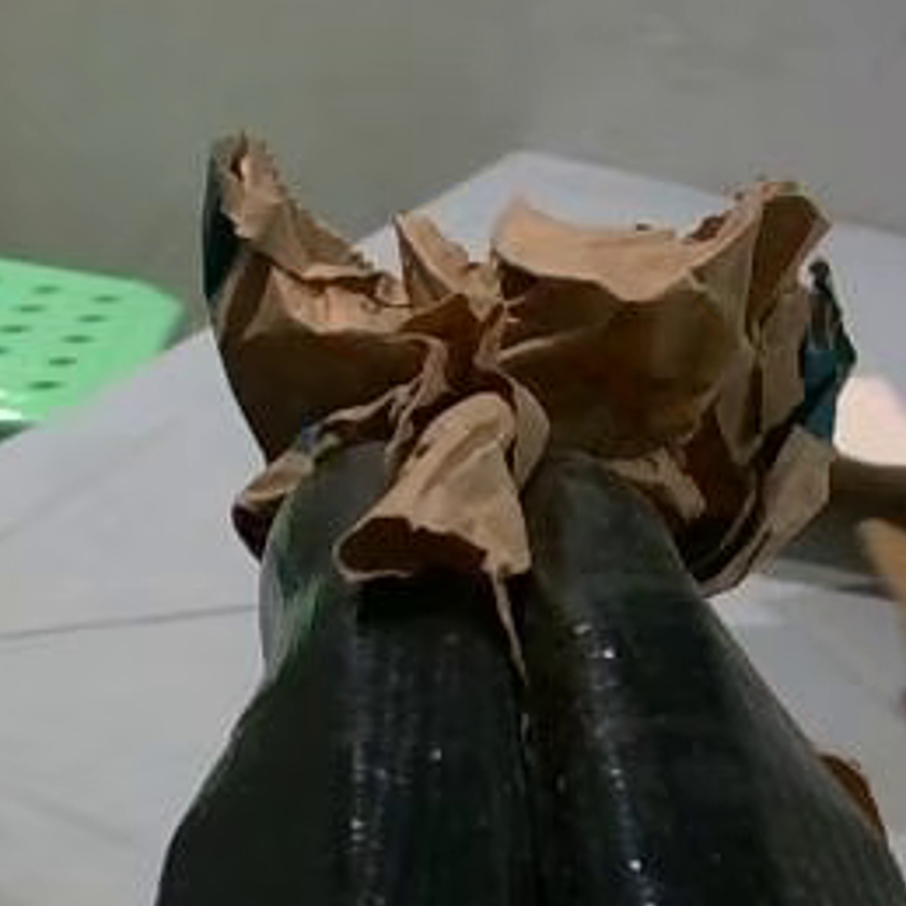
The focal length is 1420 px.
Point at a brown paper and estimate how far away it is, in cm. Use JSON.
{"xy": [641, 351], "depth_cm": 11.4}
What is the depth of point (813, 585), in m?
0.351
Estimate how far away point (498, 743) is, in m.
0.066
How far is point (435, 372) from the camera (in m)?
0.116
